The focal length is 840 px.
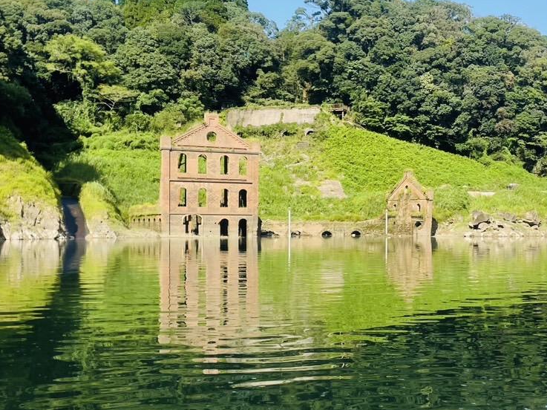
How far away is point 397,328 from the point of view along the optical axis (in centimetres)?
1911

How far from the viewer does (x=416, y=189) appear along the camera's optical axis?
77.2m

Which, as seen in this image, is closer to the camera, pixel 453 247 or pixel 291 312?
pixel 291 312

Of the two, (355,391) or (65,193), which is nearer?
(355,391)

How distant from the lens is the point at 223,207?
75.8 m

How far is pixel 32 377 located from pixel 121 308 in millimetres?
8844

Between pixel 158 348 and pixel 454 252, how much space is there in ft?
128

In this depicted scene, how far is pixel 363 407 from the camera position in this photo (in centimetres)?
1175

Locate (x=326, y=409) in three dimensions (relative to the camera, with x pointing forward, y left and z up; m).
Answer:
(11.66, -0.74, -2.84)

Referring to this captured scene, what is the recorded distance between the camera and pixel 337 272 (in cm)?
3592

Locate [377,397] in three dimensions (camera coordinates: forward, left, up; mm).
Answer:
(12289, -1530, -2843)

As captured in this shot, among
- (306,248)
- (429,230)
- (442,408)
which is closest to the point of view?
(442,408)

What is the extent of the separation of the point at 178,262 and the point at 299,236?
1489 inches

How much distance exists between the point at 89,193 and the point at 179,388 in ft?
205

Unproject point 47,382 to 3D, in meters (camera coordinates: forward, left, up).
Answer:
(13.83, 3.55, -2.82)

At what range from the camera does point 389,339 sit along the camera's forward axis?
17473mm

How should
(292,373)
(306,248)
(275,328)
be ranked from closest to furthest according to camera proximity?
(292,373)
(275,328)
(306,248)

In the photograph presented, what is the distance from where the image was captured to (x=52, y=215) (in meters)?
63.5

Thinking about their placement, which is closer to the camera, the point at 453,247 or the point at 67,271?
the point at 67,271

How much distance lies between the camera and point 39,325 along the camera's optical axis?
65.3 ft

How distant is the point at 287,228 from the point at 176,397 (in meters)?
66.5

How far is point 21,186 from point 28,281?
109 ft

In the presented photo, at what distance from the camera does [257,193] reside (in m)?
76.7
